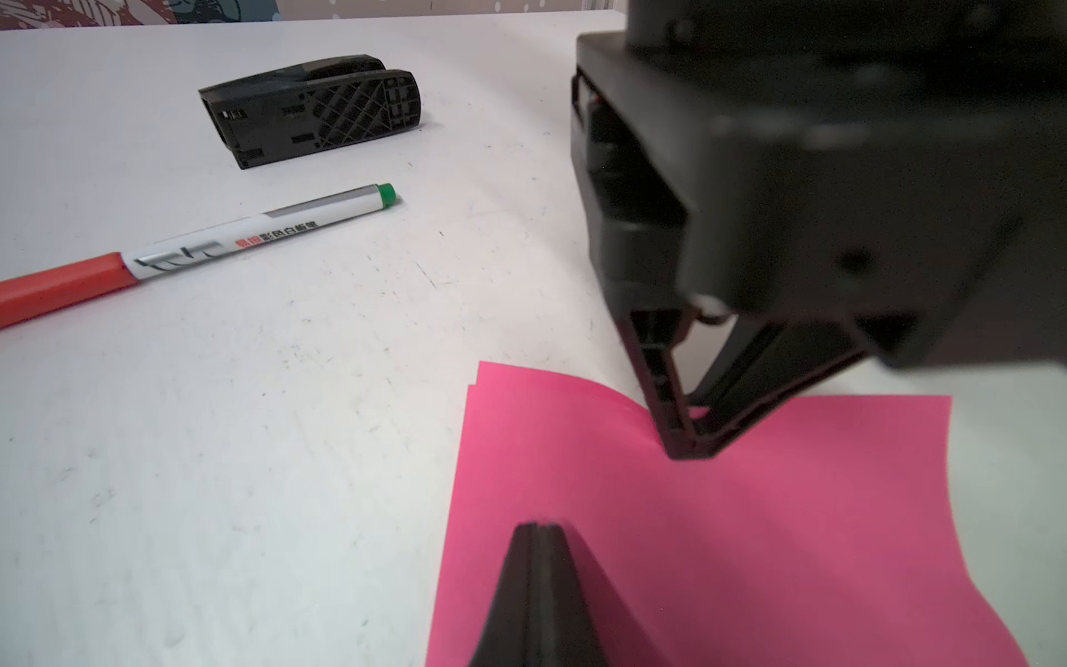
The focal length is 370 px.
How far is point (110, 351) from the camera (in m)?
0.120
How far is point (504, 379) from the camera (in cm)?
12.8
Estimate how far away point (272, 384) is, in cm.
12.0
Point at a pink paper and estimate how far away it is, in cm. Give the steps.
Pixel: (783, 552)
Edges: (449, 515), (951, 515)
Size in pixels = 951 − 449 = 502 px
Physical size ≈ 14.8 cm
Distance from the camera = focal length × physical size / size in pixels = 370 × 14.8 / 502 = 10.9 cm
